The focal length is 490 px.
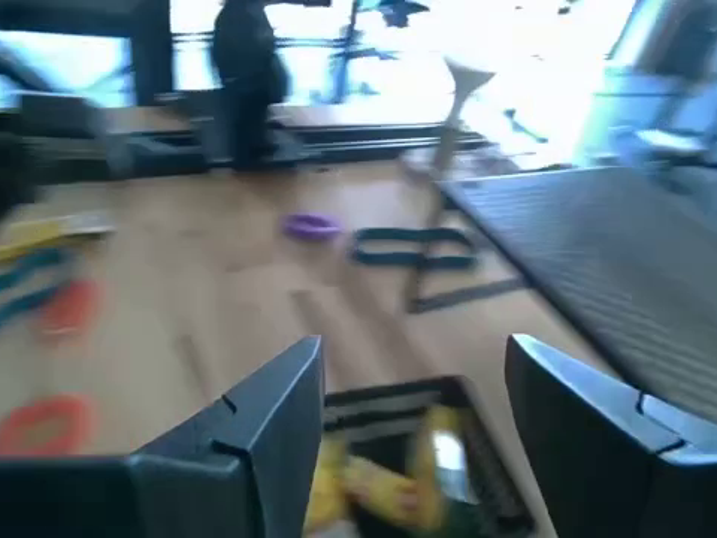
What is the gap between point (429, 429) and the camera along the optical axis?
315mm

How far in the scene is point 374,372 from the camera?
15.66 inches

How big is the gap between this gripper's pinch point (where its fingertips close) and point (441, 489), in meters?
0.186

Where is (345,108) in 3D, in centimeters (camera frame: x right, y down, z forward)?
(-2.0, -25.8, 77.7)

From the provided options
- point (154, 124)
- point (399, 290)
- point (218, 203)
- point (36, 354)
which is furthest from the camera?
point (154, 124)

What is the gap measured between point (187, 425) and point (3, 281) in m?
0.427

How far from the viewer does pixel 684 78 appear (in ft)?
9.485

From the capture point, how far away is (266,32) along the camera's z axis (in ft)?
1.708

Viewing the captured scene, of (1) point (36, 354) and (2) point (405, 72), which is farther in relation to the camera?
(2) point (405, 72)

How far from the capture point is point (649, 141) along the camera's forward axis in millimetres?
2925

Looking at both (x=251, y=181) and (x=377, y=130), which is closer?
(x=251, y=181)

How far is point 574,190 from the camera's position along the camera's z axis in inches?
15.98

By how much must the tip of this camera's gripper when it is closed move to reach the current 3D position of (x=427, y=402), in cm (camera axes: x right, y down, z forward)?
(3.4, 7.7, 23.3)

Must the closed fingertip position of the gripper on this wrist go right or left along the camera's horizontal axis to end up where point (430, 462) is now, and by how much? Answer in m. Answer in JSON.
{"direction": "right", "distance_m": 0.028}

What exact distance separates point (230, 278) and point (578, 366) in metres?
0.401

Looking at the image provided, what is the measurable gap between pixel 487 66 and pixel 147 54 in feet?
2.181

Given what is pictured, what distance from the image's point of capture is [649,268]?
0.331 m

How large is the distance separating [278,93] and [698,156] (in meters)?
3.147

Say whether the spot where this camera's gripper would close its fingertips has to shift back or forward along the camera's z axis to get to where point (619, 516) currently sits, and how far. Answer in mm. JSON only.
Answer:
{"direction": "back", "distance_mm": 44}

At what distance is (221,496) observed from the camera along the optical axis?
0.051 meters

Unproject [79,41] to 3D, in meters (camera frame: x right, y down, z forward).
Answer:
(-0.493, -0.403, 0.867)

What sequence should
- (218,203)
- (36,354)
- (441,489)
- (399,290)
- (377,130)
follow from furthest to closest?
(377,130) → (218,203) → (399,290) → (36,354) → (441,489)

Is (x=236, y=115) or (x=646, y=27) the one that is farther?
(x=646, y=27)

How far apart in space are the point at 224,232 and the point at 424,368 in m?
0.249

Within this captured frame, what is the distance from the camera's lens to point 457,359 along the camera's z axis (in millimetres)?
425

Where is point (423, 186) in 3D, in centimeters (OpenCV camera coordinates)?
(8.9, -11.2, 65.3)

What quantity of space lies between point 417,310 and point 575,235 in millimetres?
167
